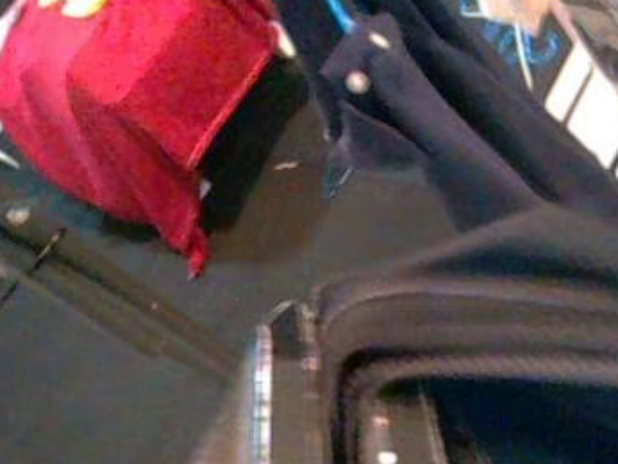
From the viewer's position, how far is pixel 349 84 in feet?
1.49

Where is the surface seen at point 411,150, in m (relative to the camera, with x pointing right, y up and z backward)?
(0.065, 0.052, -0.467)

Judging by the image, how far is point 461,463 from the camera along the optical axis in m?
0.07

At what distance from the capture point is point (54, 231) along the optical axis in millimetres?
517

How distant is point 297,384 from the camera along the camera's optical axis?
7.4 cm

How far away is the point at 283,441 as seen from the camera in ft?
0.23

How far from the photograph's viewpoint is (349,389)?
0.267ft

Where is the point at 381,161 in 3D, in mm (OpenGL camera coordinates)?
(47, 48, -489)

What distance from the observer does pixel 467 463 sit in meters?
0.07

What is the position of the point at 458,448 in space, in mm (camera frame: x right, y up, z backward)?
(15, -22, -76)

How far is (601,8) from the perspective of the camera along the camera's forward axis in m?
0.65

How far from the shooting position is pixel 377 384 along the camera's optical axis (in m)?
0.08
